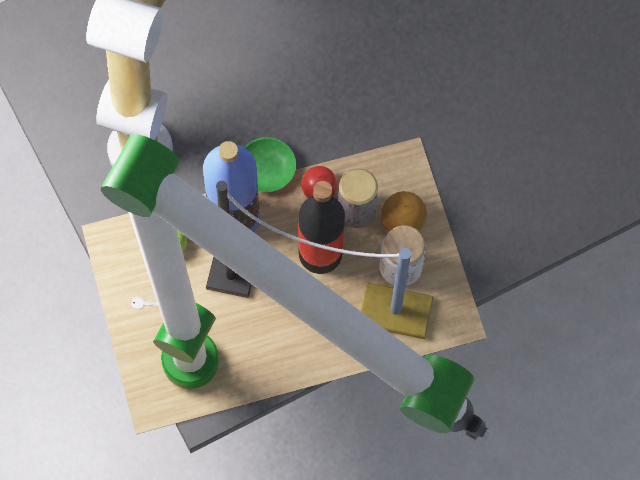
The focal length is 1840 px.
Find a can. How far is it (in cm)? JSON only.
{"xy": [358, 197], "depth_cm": 311.6}
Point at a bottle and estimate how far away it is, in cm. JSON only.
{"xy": [238, 180], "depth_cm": 298.3}
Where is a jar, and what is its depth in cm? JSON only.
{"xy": [394, 245], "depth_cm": 309.2}
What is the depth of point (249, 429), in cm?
384.9
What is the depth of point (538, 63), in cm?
334.4
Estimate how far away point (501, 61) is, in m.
3.34
